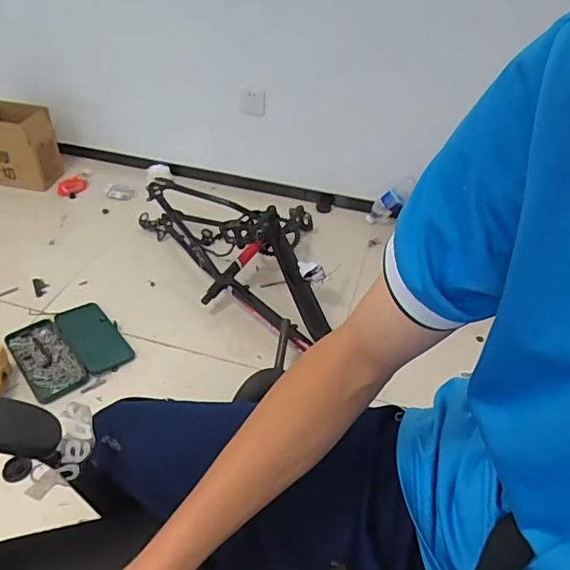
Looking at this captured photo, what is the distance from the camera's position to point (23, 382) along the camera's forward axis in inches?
46.46

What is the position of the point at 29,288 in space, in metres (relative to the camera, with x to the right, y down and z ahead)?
(-0.721, 0.011, 1.419)

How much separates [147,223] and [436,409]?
1302mm

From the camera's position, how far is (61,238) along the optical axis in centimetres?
162.0

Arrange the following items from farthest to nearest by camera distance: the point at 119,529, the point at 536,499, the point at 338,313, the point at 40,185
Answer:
the point at 40,185 → the point at 338,313 → the point at 119,529 → the point at 536,499

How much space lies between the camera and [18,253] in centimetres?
153.0

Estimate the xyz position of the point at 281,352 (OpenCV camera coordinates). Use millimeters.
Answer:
(-9, 163, 1208)

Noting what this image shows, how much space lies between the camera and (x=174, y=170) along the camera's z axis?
1.915 meters

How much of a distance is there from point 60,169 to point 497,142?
1.864 metres

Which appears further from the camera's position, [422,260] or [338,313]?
[338,313]

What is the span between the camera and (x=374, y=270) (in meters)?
1.614

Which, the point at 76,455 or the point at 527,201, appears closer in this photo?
the point at 527,201

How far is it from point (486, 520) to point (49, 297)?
129.1cm

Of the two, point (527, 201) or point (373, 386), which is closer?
point (527, 201)

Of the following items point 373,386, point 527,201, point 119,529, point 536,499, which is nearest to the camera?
point 527,201

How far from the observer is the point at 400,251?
362 mm

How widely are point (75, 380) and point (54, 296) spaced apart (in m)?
0.322

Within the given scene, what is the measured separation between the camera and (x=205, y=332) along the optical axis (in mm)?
1428

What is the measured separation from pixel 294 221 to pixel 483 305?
4.284 ft

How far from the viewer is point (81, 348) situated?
1.242 m

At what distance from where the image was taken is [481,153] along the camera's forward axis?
291 millimetres

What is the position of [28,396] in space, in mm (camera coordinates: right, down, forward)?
(-592, 258, 1161)

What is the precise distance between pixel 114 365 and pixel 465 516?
986 millimetres
